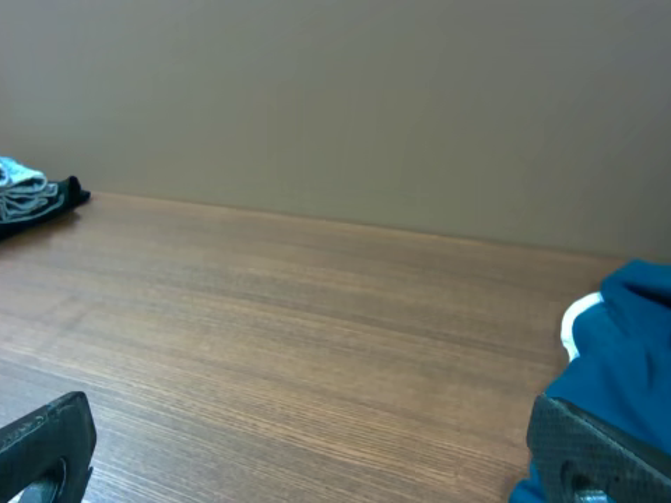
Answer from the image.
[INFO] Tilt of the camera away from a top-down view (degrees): 63°
